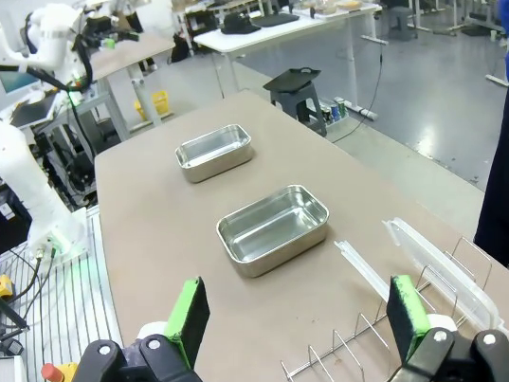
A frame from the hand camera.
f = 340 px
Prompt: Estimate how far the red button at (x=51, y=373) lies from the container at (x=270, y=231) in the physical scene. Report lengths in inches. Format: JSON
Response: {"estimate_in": 21.0}

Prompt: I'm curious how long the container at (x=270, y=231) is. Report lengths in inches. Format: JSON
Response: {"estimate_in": 7.7}

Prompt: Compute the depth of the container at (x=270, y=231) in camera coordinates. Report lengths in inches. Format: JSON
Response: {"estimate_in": 25.7}

